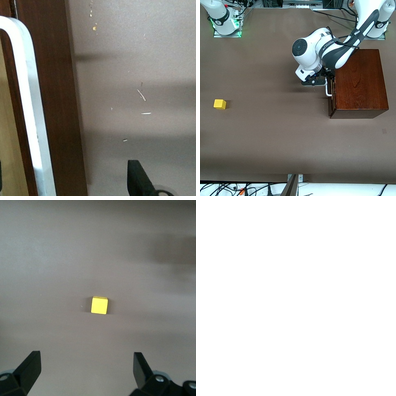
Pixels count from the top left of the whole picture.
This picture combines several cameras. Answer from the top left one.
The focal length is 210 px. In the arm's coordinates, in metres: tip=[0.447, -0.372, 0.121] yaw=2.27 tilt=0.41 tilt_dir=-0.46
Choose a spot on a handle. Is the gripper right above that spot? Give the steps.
Handle: pixel (30, 110)
Going straight down, the gripper lands at: (65, 164)
Gap right in the picture ≈ -0.008 m
Gap up in the picture ≈ 0.054 m
Picture right, in the arm's axes = (cos(yaw), sin(yaw)) = (cos(2.27), sin(2.27)) = (-0.644, 0.765)
Picture up, in the arm's axes = (-sin(yaw), cos(yaw)) = (-0.765, -0.644)
Move = gap right × picture right + gap up × picture up = -0.008 × (-0.644, 0.765) + 0.054 × (-0.765, -0.644) = (-0.036, -0.041) m
Goal = tip + move = (0.447, -0.372) + (-0.036, -0.041) = (0.411, -0.413) m
Distance to move = √((-0.036)² + (-0.041)²) = 0.055 m
Lined up (within 0.02 m)? 0.055 ≥ 0.02, so no
